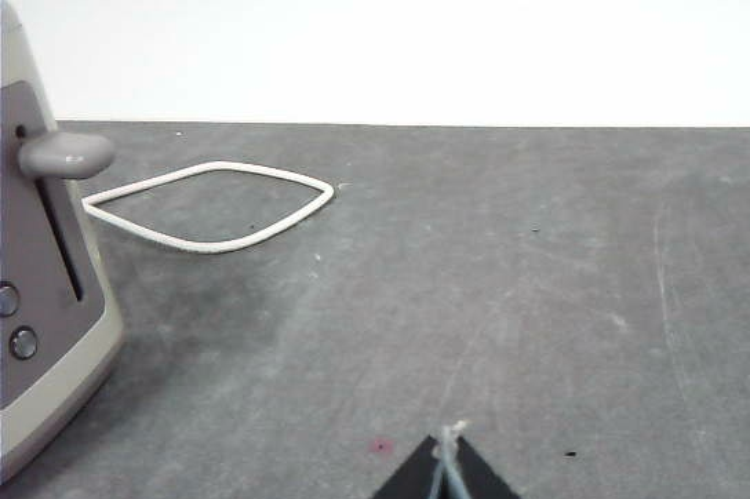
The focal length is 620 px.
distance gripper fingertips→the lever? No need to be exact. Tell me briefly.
Close to 0.21 meters.

